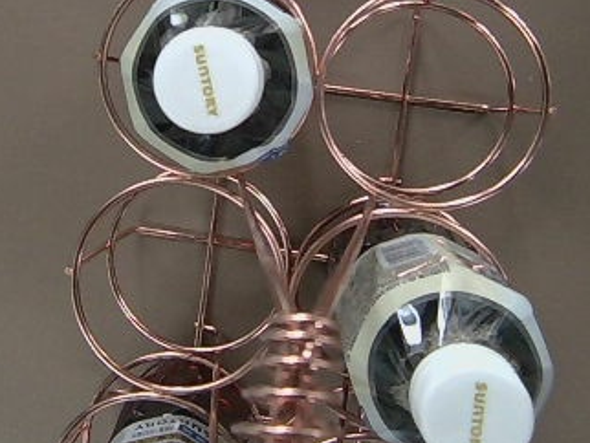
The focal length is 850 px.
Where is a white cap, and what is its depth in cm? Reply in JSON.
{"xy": [473, 410], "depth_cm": 22.1}
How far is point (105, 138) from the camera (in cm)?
45.9
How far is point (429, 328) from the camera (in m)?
0.244
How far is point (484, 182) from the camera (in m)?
0.433
